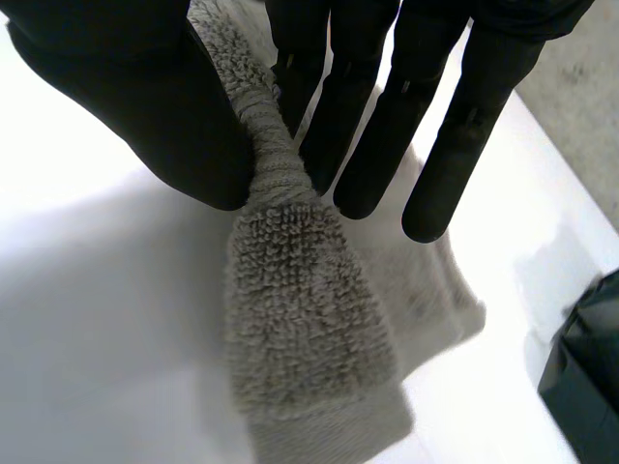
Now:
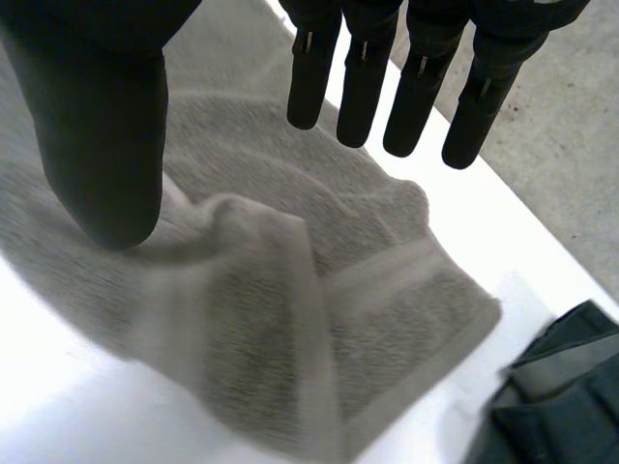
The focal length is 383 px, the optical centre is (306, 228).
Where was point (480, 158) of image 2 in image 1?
[533, 121]
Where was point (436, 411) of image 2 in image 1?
[519, 335]
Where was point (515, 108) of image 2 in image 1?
[581, 71]
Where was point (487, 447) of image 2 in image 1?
[563, 369]
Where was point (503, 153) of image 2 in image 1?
[559, 117]
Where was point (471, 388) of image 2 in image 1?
[544, 321]
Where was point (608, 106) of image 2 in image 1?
out of view
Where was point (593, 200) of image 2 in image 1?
out of view
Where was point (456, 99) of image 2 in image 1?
hidden
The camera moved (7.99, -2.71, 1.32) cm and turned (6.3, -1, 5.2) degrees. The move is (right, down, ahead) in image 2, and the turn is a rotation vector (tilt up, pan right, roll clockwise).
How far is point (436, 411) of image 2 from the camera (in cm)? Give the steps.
In image 1: (519, 335)
Lens distortion: small
With the camera's turn undone = (519, 335) rotated by (-6.3, 1, -5.2) degrees = (547, 362)
Disparity in x = 547 − 436 = 111 px
Pixels from centre = 547 − 306 = 241 px
Depth = (focal length × move right − pixels from centre × move ahead) / disparity = (383 × 7.99 − 241 × 1.32) / 111 = (3060.17 − 318.12) / 111 = 2742.05 / 111 = 24.7 cm
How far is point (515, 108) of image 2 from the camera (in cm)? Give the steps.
In image 1: (581, 71)
Lens distortion: small
With the camera's turn undone = (581, 71) rotated by (-6.3, 1, -5.2) degrees = (566, 93)
Disparity in x = 566 − 515 = 51 px
Pixels from centre = 566 − 306 = 260 px
Depth = (focal length × move right − pixels from centre × move ahead) / disparity = (383 × 7.99 − 260 × 1.32) / 51 = (3060.17 − 343.2) / 51 = 2716.97 / 51 = 53.3 cm
